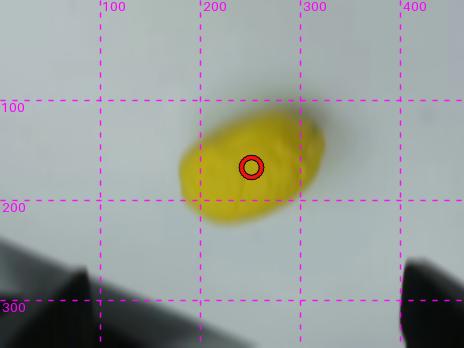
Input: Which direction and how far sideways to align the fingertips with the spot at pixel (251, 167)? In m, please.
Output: 0.006 m to the right
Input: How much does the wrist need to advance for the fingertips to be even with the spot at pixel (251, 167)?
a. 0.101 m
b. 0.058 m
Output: a
